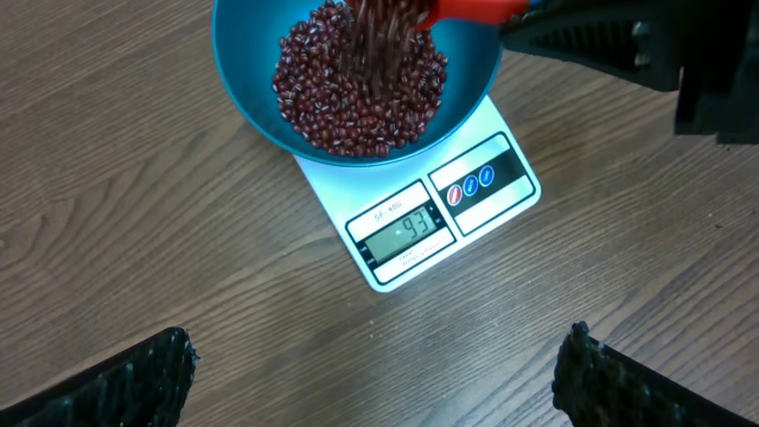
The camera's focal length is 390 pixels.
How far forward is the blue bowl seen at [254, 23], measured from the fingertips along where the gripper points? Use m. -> 0.21 m in the pointing direction.
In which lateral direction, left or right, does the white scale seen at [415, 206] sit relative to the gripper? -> Going by the photo, right.
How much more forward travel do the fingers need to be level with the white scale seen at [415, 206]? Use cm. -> The white scale seen at [415, 206]: 19 cm.
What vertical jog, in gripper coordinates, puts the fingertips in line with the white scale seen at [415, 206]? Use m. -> It's 0.05 m down.
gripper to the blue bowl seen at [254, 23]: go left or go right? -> The answer is left.
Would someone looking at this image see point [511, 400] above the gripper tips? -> No.
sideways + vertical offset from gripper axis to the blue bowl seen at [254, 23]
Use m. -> You'd move 0.08 m left and 0.07 m up.
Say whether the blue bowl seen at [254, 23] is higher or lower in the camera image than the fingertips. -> In the camera image, the blue bowl seen at [254, 23] appears higher than the fingertips.
